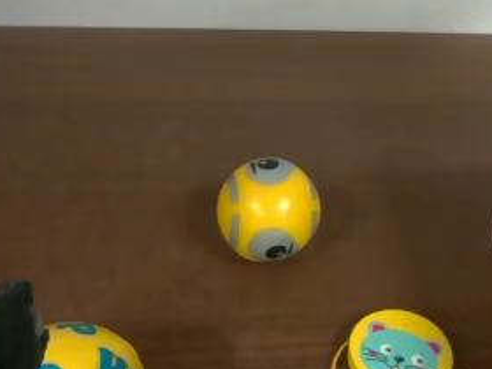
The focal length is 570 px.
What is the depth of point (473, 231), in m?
0.363
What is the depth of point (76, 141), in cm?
42.8
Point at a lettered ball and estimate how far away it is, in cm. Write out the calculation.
Position in the image: (267, 194)
Edge pixels: (231, 247), (304, 174)
Size in the image = sqrt((304 - 231)**2 + (247 - 174)**2) = 103 px
True size ~ 5.7 cm
Depth = focal length * true size / size in the image = 570 * 5.7 / 103 = 31.5 cm
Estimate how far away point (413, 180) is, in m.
0.406
